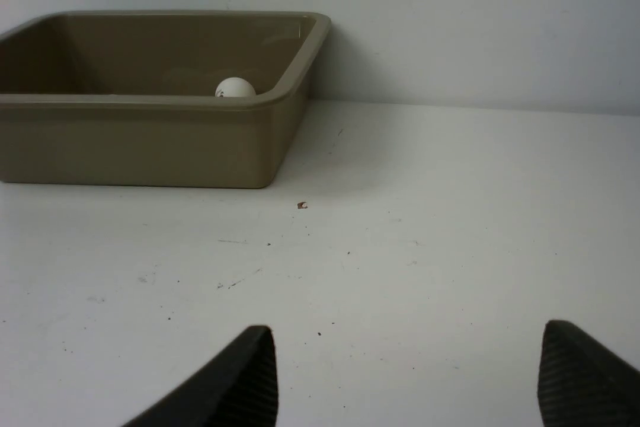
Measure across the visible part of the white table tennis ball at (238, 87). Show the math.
Real span ≈ 3.4 cm
Edges: (217, 87), (252, 87)
Apparent span = 252 − 217 = 35 px
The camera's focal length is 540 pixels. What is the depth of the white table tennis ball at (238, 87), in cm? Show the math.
Depth = focal length × real span ÷ apparent span = 540 × 3.4 ÷ 35 = 52.5 cm
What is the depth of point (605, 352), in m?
0.100
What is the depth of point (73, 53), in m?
0.568
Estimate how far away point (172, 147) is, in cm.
41.6
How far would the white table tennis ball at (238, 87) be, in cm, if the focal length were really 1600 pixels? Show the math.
Depth = focal length × real span ÷ apparent span = 1600 × 3.4 ÷ 35 = 155.4 cm
